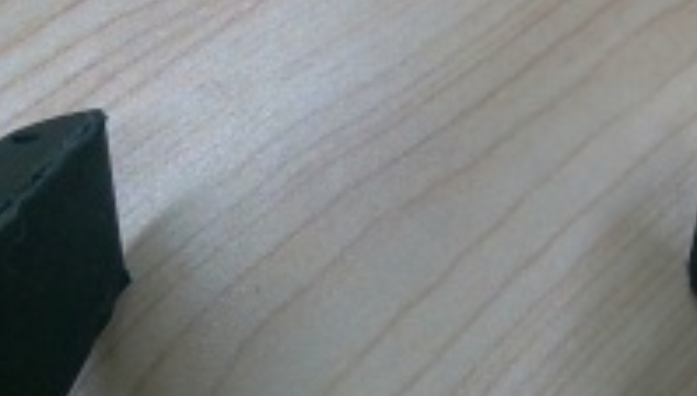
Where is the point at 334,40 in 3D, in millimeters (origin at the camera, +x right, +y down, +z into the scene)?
(-2, -26, 125)

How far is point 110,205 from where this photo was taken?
0.094 m

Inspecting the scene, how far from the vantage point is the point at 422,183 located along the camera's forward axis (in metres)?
0.117

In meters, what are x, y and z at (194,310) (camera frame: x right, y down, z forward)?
(-0.022, 0.016, 0.109)

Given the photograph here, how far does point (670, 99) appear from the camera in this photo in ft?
0.401

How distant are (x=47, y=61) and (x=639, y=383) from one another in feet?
0.338

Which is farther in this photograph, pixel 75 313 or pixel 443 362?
pixel 443 362

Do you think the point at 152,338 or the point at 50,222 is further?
the point at 152,338

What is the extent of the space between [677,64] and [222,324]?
84mm

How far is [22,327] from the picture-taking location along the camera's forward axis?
7.3 cm

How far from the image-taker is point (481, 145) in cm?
11.9

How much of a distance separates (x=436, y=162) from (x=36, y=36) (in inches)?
2.69

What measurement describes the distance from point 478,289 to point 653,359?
27 millimetres

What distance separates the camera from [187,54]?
12.4cm

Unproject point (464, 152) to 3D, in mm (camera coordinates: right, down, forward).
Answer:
(18, -7, 119)

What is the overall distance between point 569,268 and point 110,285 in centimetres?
6.5

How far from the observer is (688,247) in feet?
0.375

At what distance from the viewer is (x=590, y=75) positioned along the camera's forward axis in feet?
0.406

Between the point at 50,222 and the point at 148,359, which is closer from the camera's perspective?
the point at 50,222

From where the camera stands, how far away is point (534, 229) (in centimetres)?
11.4
